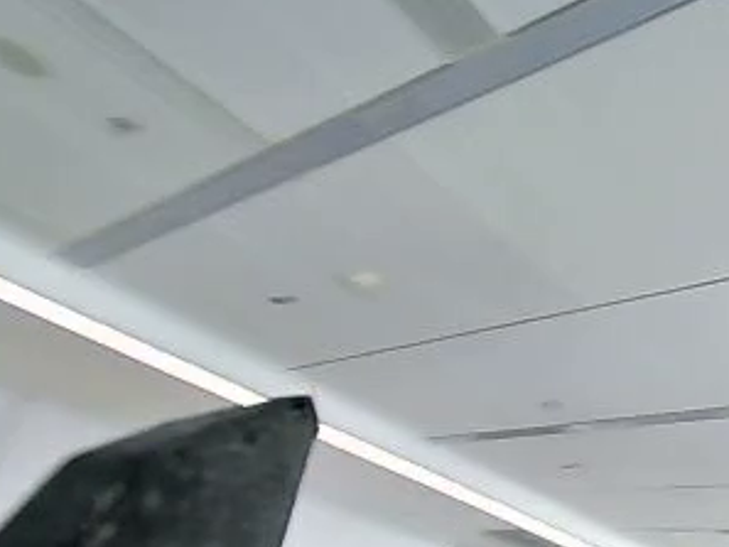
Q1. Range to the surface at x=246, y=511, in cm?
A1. 8.3 centimeters.

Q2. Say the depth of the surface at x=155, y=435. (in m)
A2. 0.080 meters.

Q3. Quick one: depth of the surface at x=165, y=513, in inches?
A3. 2.8 inches.

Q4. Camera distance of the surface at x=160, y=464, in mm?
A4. 73 millimeters.

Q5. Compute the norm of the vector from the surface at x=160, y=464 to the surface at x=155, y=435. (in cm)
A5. 0.8 centimeters.

